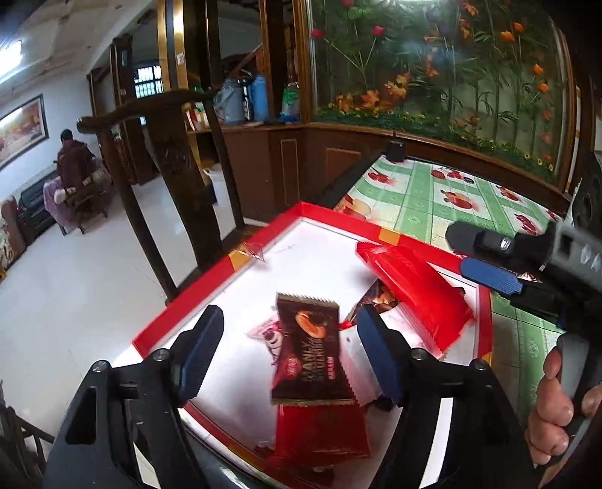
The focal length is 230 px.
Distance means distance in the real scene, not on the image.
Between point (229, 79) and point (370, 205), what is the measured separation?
154.5cm

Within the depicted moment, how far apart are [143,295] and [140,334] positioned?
1346 millimetres

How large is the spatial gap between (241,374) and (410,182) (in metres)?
0.501

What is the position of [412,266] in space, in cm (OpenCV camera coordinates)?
(10.6, 1.7, 17.9)

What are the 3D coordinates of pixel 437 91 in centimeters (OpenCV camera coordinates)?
(82.4, -86.6, 87.6)

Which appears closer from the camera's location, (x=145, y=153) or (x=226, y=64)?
(x=226, y=64)

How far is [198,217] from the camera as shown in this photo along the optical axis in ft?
1.930

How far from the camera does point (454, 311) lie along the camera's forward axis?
0.141 metres

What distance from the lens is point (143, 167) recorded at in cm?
287.0

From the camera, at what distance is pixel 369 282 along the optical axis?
230mm

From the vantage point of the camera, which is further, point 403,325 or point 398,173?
point 398,173

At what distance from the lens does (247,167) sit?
61.03 inches

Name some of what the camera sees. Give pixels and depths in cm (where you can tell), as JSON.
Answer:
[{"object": "red box", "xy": [181, 297], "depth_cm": 18.4}, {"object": "dark red packet", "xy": [320, 433]}]

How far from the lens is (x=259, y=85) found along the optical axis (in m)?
1.303

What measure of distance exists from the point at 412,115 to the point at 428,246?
4.067ft

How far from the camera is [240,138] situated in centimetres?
143.4

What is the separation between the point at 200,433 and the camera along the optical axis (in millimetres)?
117

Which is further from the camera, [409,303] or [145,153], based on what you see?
[145,153]
